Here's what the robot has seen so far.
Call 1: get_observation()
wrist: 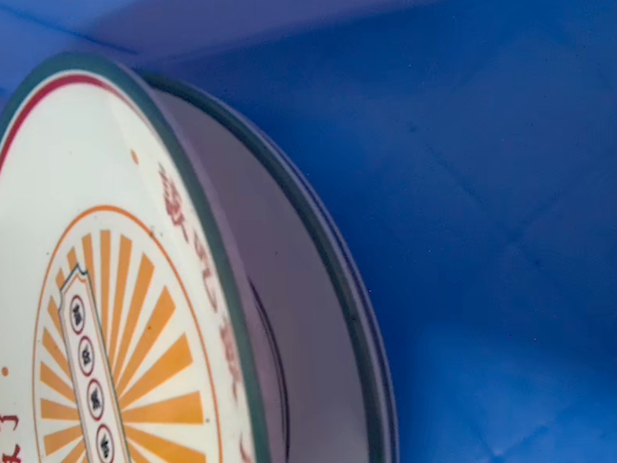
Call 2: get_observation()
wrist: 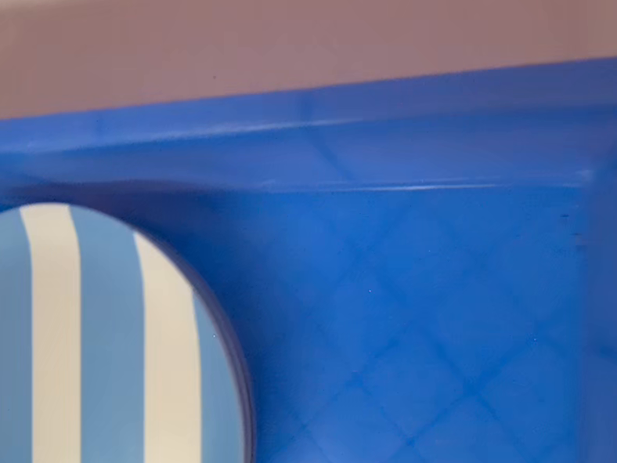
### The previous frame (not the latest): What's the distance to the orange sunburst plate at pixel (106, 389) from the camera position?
It's about 151 mm away.

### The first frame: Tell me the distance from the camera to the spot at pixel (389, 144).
About 146 mm from the camera.

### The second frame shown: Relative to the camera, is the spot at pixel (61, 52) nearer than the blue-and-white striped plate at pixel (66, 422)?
No.

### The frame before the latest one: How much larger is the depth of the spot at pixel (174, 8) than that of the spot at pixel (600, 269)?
Roughly 27 mm farther from the camera.

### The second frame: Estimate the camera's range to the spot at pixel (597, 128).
Looks like 158 mm.

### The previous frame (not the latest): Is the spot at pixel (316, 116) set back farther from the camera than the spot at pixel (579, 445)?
Yes.

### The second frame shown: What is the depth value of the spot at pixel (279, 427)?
It's roughly 254 mm from the lens.

